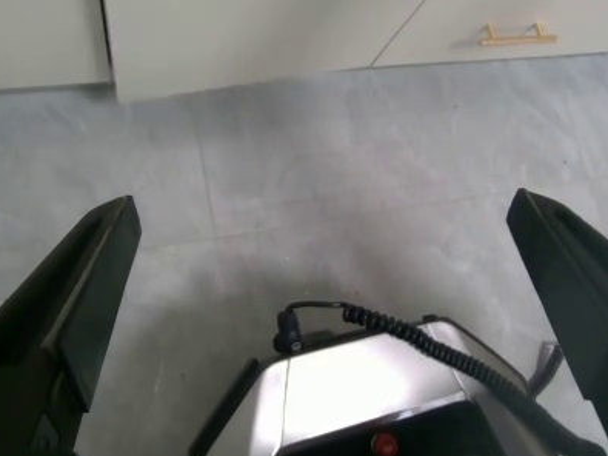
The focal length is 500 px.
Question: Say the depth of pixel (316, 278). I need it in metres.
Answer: 0.819 metres

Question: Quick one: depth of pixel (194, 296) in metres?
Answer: 0.760 metres

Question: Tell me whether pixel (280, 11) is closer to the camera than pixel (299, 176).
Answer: Yes

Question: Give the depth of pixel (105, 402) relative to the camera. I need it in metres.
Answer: 0.691 metres

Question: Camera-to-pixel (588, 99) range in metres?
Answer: 1.065 metres

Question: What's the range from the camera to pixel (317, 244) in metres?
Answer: 0.834 metres

